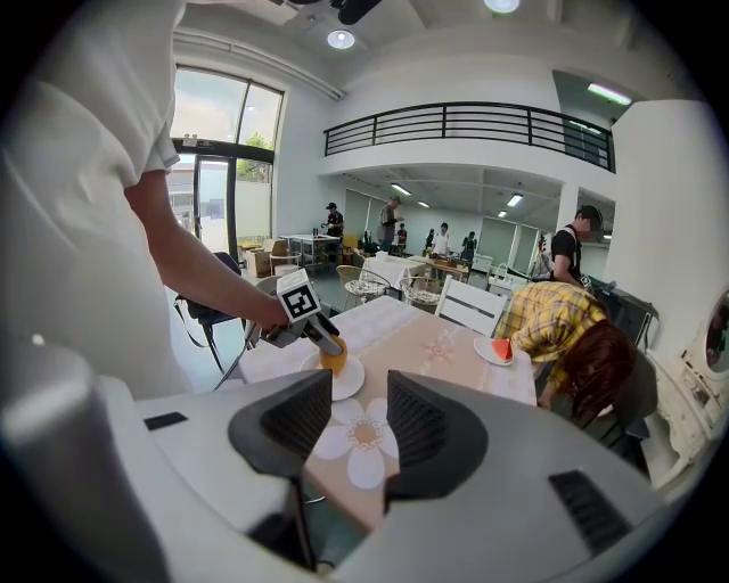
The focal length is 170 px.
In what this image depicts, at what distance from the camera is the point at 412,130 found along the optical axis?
2675mm

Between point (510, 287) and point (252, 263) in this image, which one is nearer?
point (510, 287)

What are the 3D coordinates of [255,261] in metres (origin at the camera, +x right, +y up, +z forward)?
(-2.072, 0.496, 2.976)

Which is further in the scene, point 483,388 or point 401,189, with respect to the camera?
point 401,189

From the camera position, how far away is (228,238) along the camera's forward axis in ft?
10.404

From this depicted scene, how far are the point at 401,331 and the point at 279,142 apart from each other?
4868 mm

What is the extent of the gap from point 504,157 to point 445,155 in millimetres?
986

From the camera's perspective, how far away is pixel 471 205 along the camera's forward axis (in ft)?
16.266

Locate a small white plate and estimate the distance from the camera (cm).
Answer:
[345,383], 36.5 cm

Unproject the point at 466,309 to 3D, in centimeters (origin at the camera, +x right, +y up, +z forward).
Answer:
(60.2, -12.9, 92.3)

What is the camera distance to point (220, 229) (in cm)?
300.4

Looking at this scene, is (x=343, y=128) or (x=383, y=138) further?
(x=343, y=128)

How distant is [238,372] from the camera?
37.0 cm

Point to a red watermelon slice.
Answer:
[501,347]

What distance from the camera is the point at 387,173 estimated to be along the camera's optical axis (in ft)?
13.357

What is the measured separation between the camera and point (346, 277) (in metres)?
1.808

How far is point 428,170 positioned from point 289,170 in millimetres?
3286

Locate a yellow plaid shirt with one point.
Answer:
(558,325)

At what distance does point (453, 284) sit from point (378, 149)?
3.605 m

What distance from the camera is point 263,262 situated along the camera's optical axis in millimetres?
3103
